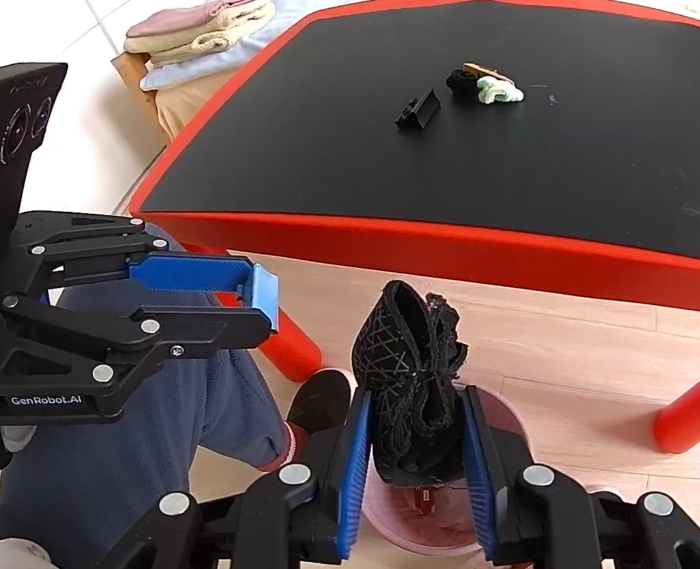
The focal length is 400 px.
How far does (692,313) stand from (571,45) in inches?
21.80

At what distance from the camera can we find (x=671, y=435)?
419mm

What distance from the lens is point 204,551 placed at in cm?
6.6

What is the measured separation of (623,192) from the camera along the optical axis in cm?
20.6

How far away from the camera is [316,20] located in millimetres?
566

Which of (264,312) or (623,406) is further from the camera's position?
(623,406)

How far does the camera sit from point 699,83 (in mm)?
242

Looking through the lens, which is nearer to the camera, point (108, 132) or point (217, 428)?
point (217, 428)

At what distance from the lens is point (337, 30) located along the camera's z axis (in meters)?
0.50

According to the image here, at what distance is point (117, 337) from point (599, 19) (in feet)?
1.89

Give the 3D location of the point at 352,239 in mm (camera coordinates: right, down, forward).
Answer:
(1, -31, 272)

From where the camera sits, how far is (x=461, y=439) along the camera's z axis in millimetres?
103

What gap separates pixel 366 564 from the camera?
0.53 meters

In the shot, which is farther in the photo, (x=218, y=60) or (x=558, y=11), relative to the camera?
(x=218, y=60)

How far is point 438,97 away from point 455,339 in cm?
27.5

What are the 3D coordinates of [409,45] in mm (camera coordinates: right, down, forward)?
(59, -279, 402)

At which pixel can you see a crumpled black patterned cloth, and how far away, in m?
(406, 360), 0.110 m

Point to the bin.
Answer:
[433,538]

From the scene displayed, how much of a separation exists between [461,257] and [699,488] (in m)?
0.59
